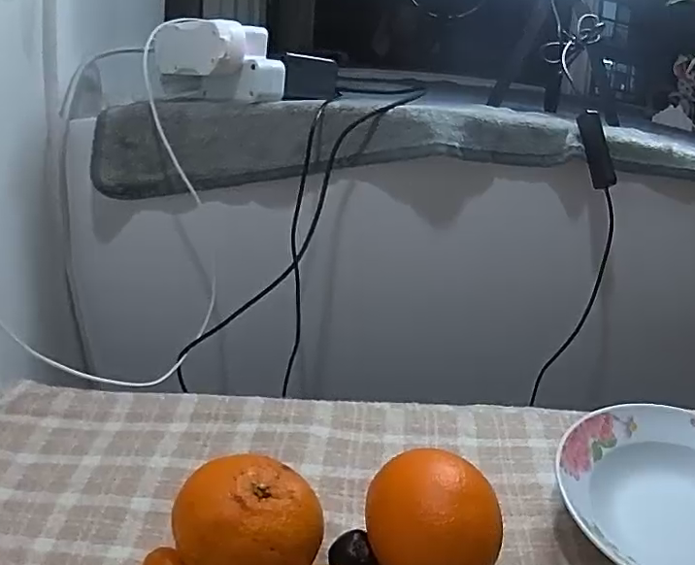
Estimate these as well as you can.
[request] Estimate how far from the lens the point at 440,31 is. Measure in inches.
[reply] 48.5
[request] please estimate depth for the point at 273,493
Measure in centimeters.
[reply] 25.7
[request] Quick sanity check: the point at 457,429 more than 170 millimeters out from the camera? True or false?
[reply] True.
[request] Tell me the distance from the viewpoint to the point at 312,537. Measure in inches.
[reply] 10.1
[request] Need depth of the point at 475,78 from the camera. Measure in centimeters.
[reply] 126.7
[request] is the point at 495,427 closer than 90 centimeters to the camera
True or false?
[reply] True.
